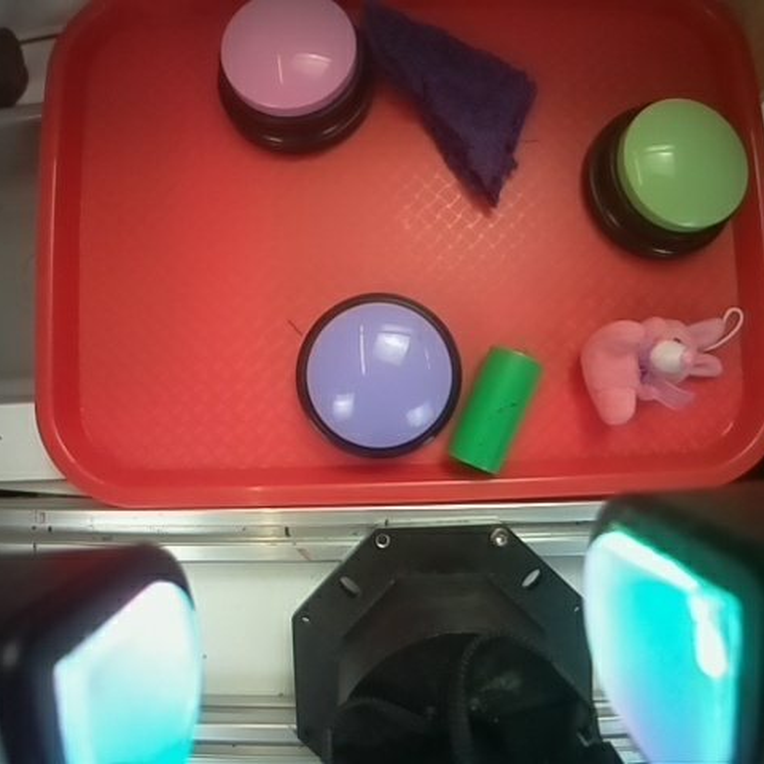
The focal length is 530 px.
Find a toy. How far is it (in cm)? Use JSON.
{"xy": [634, 358], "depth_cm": 26.4}
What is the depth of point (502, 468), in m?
0.284
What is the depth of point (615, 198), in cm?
27.5
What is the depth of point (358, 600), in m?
0.267
